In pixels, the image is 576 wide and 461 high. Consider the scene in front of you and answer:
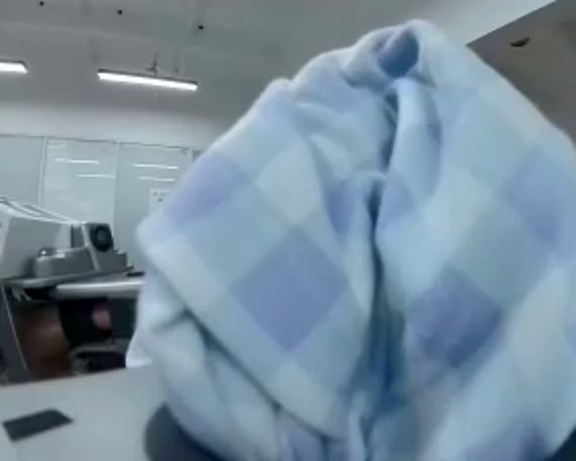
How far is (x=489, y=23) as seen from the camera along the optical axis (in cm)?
115.8

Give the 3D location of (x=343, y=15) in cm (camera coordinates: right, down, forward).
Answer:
(43.8, -217.2, 264.5)

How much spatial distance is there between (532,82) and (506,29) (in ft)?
13.795

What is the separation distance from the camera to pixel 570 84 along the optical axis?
335.8 centimetres

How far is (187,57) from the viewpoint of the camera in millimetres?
4124

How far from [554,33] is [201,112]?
17.198 feet

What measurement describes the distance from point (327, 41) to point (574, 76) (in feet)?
13.850

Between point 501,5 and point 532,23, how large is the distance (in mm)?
202

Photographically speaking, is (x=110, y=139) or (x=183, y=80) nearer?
(x=183, y=80)

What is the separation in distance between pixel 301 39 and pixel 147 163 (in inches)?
111.80

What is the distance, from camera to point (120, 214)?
4.560 metres

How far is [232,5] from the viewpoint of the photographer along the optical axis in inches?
126.73

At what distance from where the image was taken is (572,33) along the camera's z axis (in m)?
2.244

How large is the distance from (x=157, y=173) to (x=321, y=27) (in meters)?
3.138

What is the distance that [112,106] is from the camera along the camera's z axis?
431.0cm

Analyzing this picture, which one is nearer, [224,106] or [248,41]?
[248,41]

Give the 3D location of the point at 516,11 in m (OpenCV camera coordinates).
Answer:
(1.070, -1.108, 0.996)

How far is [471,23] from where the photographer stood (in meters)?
1.274

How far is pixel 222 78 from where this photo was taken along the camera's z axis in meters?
4.652

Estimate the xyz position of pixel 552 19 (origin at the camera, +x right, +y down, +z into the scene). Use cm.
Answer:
(123.9, -105.2, 90.5)

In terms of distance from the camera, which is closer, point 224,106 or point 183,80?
point 183,80
